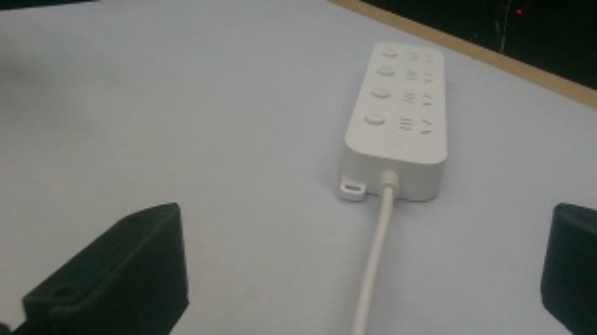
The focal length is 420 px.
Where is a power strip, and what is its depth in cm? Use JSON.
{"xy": [395, 133], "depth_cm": 28.6}
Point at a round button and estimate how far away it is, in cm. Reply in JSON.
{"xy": [376, 117], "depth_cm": 29.6}
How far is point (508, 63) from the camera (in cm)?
53.1
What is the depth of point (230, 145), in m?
0.317
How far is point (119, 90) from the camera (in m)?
0.369
